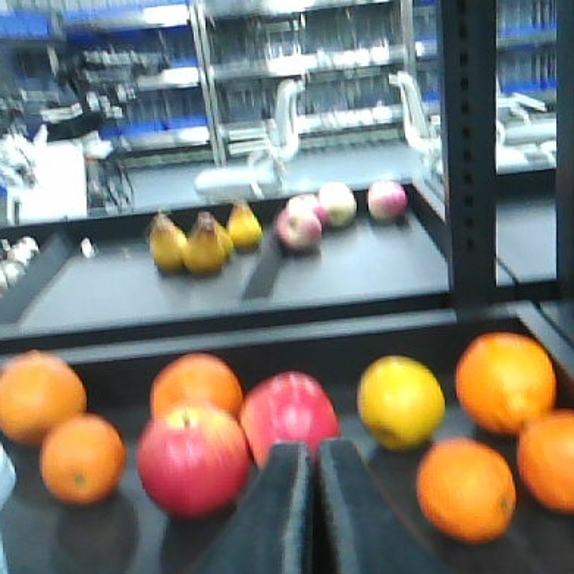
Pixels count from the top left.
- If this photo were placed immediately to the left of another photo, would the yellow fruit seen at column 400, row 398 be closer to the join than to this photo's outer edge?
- yes
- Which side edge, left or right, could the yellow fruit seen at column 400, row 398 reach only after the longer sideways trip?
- left
